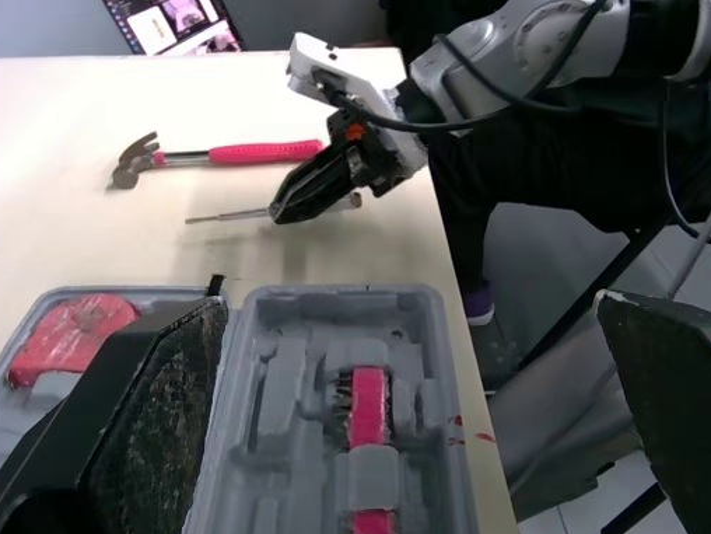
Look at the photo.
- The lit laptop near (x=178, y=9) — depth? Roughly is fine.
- About 98 cm from the camera.
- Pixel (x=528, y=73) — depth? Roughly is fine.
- About 32 cm from the camera.
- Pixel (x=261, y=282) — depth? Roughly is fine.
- About 35 cm from the camera.
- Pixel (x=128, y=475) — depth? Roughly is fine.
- About 6 cm from the camera.
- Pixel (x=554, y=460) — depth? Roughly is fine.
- About 40 cm from the camera.
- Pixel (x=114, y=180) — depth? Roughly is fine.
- About 45 cm from the camera.
